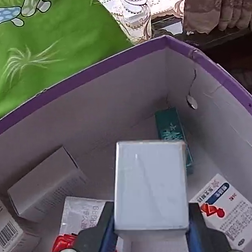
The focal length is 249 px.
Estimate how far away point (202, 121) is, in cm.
26.0
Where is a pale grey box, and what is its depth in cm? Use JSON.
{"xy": [150, 185], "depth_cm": 10.9}
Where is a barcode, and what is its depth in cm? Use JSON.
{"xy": [6, 228], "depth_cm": 21.5}
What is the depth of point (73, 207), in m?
0.230
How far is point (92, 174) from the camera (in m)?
0.279
